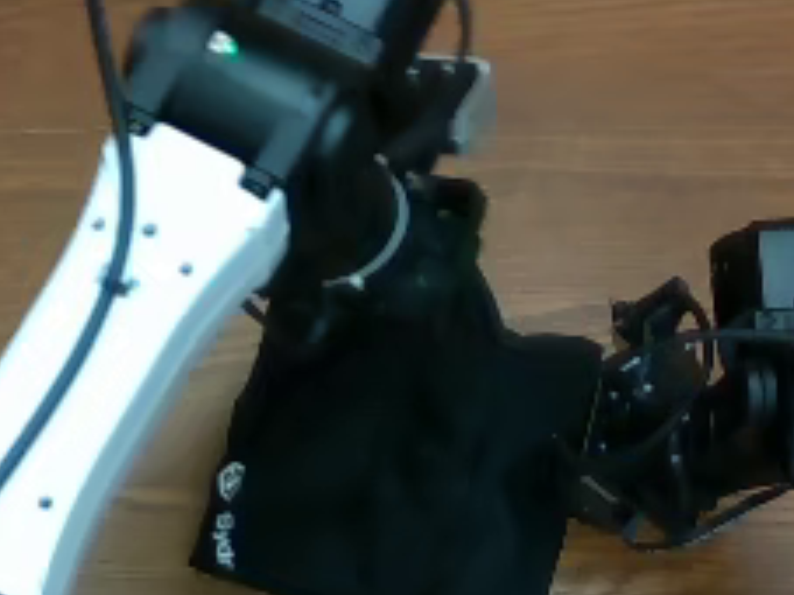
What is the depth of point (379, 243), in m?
0.679
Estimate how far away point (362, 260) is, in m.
0.682
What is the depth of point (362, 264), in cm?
68.4
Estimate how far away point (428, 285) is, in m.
0.696
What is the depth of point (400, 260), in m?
0.698
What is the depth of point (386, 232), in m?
0.678
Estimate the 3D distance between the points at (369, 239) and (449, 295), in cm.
4.6
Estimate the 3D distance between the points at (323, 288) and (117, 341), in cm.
21.7
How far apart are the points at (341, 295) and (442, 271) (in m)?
0.048
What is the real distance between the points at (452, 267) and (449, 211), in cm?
2.6
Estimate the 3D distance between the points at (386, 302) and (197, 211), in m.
0.189
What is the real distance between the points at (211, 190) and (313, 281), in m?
0.194
